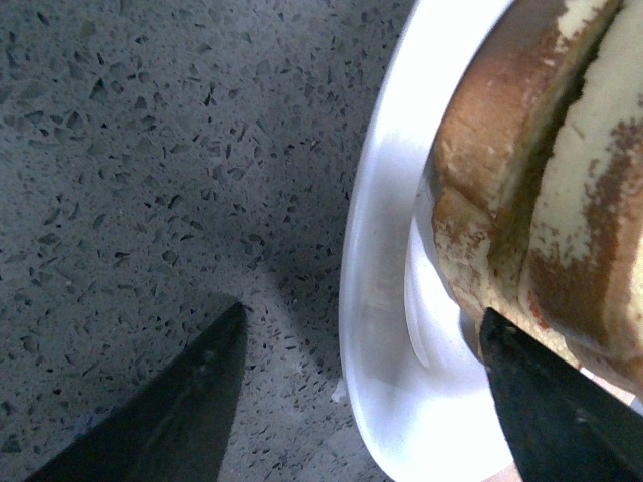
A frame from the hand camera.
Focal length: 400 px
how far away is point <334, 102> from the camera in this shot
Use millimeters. I'd say 96 mm.
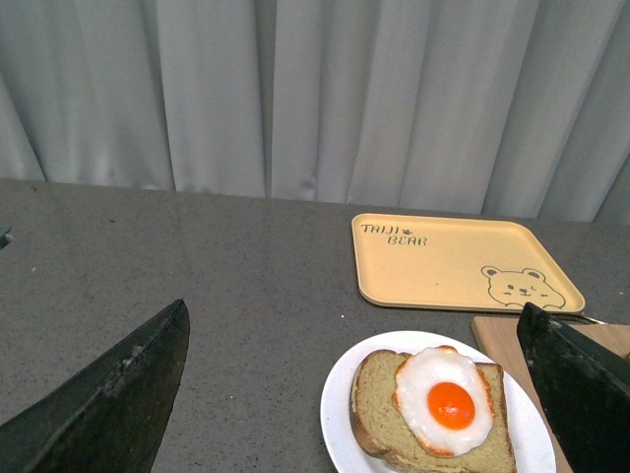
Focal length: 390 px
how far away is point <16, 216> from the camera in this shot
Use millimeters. I'd say 651 mm.
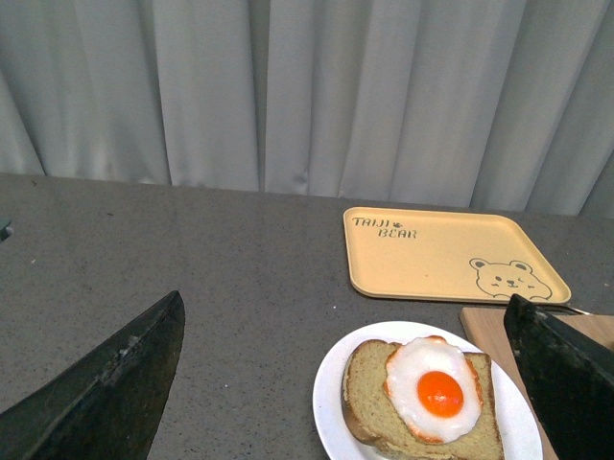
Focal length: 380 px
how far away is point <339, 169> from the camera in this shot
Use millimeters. I'd say 715 mm.
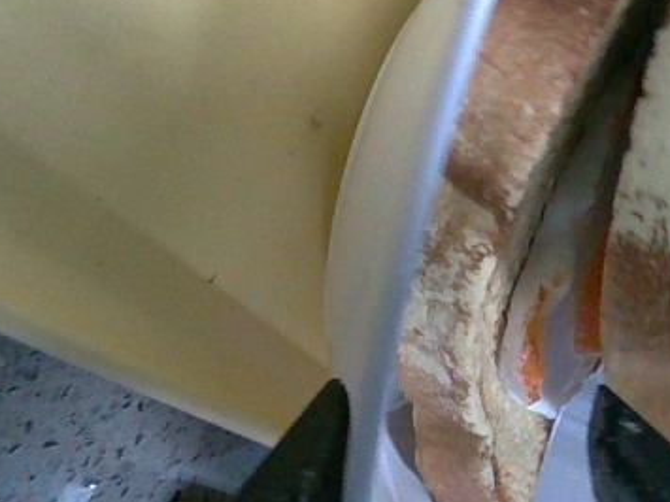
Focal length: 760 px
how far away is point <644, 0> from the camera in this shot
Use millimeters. I'd say 101 mm.
